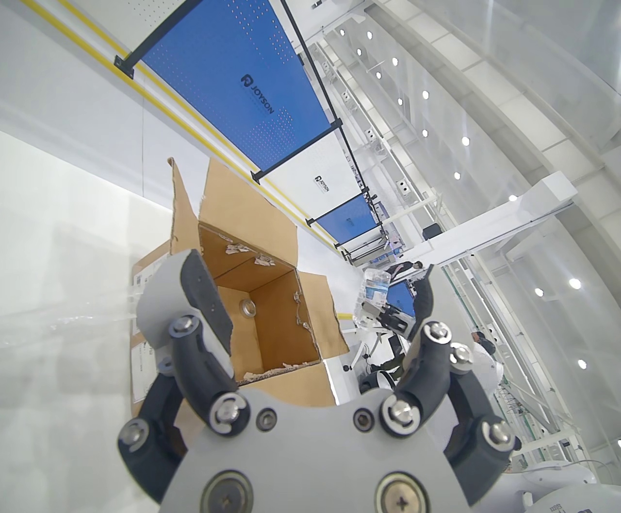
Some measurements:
Compute the depth of the box at (286, 315) in camera coordinates. Use meters. Roughly is fine.
Answer: From the lens, the box at (286, 315) is about 0.6 m away.
If I'm looking through this camera, how far away is the spot at (383, 29)? Use meters. Roughly is fine.
Answer: From the lens, the spot at (383, 29) is about 5.5 m away.
At what distance from the camera does the spot at (110, 312) appear? Use meters. Roughly is fine.
Answer: The distance between the lens and the spot at (110, 312) is 0.3 m.
